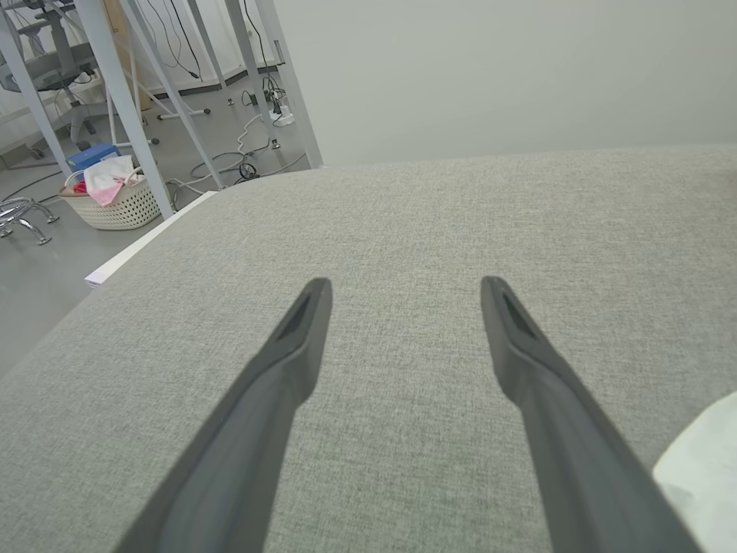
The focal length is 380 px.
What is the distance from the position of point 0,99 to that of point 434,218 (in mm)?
3347

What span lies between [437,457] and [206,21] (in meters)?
3.05

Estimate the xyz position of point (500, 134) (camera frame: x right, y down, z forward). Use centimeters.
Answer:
(20.6, -22.2, 56.3)

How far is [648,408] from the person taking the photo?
13.9cm

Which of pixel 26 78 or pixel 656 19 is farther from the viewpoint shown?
pixel 26 78

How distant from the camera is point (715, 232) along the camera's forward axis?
19.5 centimetres

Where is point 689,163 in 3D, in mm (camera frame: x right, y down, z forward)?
(248, -87, 265)

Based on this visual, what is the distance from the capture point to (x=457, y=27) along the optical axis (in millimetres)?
479

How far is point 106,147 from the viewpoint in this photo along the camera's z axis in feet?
4.55

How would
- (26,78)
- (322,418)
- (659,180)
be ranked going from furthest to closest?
(26,78), (659,180), (322,418)

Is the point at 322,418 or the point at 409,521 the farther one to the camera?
the point at 322,418

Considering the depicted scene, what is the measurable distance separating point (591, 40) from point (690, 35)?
0.11 m

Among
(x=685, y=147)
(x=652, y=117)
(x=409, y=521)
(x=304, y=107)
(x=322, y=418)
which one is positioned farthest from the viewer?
(x=304, y=107)

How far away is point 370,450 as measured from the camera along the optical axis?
0.515 ft

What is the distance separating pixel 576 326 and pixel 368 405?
105mm

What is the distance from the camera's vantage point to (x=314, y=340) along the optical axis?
8.8 cm

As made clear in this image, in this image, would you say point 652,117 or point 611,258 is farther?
point 652,117

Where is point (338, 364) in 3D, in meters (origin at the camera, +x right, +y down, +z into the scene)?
(-0.015, 0.045, 0.192)

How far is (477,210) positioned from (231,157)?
160.0 cm

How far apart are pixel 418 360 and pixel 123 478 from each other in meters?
0.15

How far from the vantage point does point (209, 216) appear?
383mm

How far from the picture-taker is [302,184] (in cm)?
38.6

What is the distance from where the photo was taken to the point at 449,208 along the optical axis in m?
0.28
